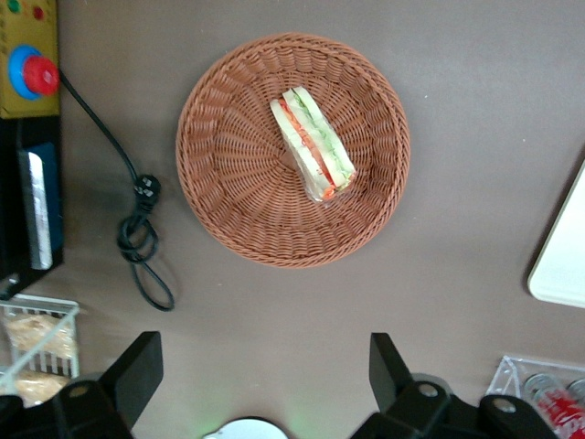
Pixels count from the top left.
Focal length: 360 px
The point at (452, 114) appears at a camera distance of 476 millimetres.
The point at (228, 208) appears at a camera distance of 506 millimetres.
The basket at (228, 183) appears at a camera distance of 502 millimetres.
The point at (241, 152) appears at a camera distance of 485 millimetres.
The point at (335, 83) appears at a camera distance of 454 millimetres.
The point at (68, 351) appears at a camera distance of 586 millimetres.
